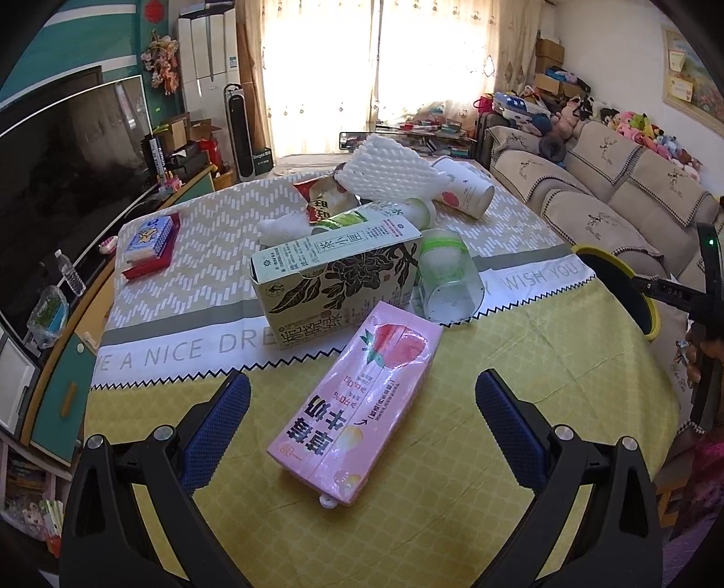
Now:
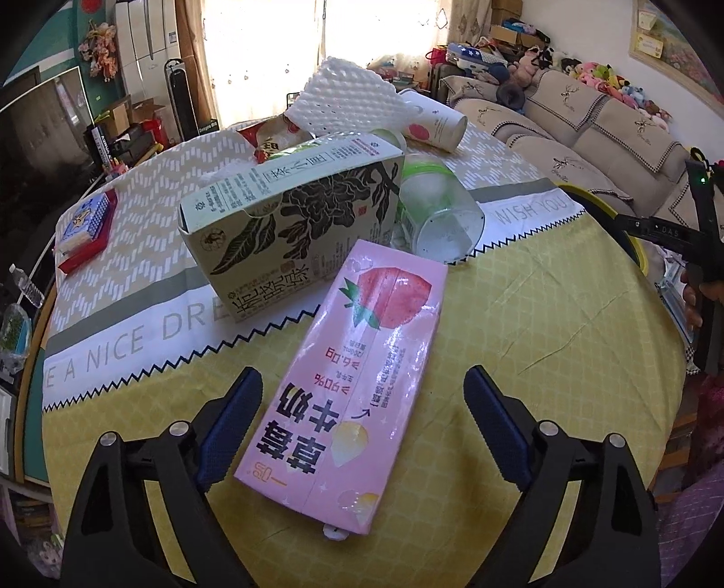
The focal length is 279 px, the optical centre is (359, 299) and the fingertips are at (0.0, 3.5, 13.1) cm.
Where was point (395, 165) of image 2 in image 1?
[414, 244]
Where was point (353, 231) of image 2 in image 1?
[378, 292]
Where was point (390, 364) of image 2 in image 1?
[387, 392]
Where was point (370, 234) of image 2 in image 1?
[392, 295]
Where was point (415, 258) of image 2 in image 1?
[419, 319]
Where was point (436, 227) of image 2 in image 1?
[444, 294]
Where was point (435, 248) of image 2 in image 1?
[442, 311]
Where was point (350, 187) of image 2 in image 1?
[377, 261]
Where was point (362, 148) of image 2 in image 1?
[390, 229]
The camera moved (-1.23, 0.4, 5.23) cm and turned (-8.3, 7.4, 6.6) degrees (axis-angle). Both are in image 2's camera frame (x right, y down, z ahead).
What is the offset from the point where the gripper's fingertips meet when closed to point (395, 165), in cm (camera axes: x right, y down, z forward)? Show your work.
Same point in image 1: (414, 244)
Lens distortion: too large to triangulate
Estimated depth ≈ 14.7 cm
Right of the camera ≈ 2.1 cm
Down from the camera ≈ -7.8 cm
From the fingertips = (right, down, depth) − fingertips = (2.1, -7.8, 14.7) − (0.0, 3.5, 13.1) = (2.1, -11.3, 1.6) cm
Between the fingers? no
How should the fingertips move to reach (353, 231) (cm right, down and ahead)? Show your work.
Same point in image 1: (378, 292)
Lens distortion: too large to triangulate
Estimated depth ≈ 16.7 cm
Right of the camera = (x − centre x) × depth / focal length = (353 − 359) × 16.7 / 279 = -0.4 cm
Down from the camera = (y − centre y) × depth / focal length = (231 − 299) × 16.7 / 279 = -4.1 cm
From the fingertips = (right, down, depth) − fingertips = (-0.4, -4.1, 16.7) − (0.0, 3.5, 13.1) = (-0.4, -7.6, 3.6) cm
Between the fingers? no
